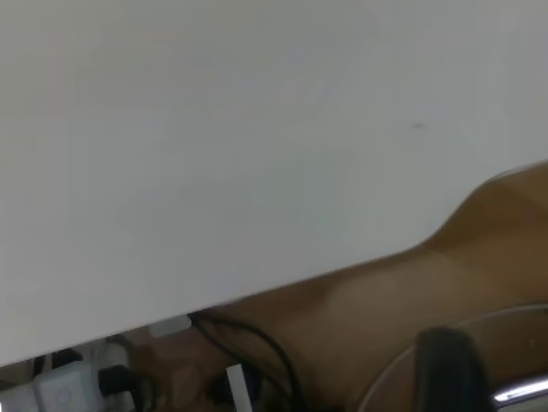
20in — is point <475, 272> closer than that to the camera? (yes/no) No
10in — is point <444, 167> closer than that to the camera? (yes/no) No
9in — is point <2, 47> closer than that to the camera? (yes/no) No
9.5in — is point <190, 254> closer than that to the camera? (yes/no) No
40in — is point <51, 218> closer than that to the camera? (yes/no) Yes
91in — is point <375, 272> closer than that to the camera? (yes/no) Yes
